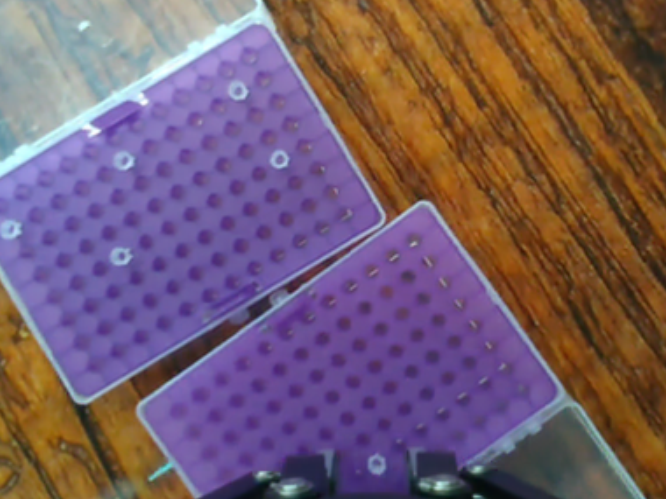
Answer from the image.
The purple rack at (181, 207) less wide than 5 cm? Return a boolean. false
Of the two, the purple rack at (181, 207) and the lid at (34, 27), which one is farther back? the lid
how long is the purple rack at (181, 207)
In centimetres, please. ~12.1 cm
